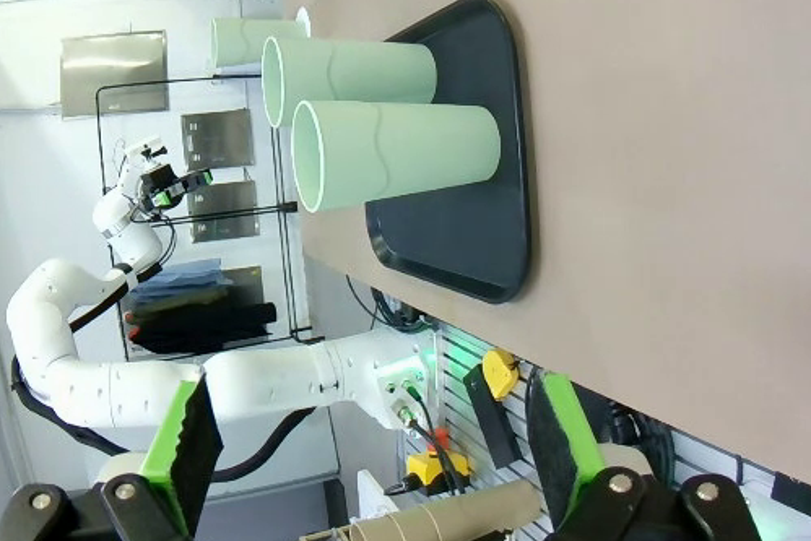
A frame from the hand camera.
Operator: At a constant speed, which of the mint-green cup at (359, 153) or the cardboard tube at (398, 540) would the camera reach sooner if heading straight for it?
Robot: the mint-green cup
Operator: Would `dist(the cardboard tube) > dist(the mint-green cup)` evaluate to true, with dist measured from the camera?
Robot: yes
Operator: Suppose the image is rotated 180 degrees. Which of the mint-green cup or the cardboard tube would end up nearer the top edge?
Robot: the cardboard tube
